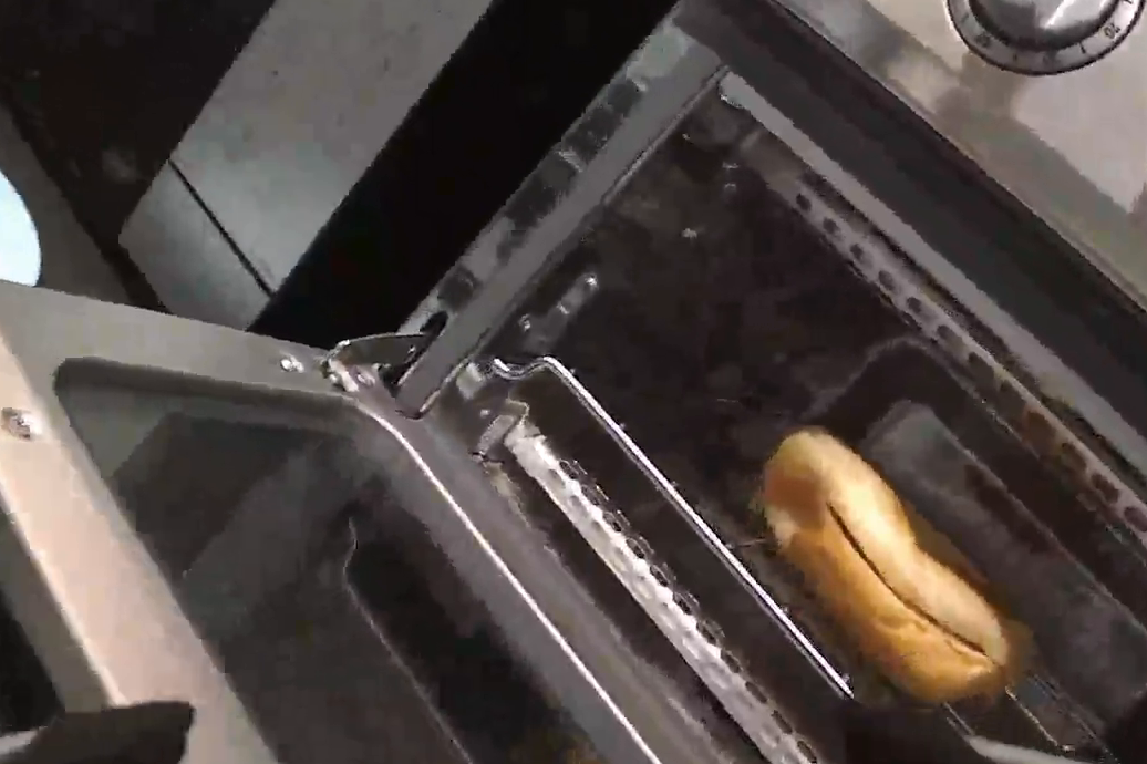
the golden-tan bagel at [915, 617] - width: 3.5cm
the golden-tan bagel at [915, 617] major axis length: 9.5cm
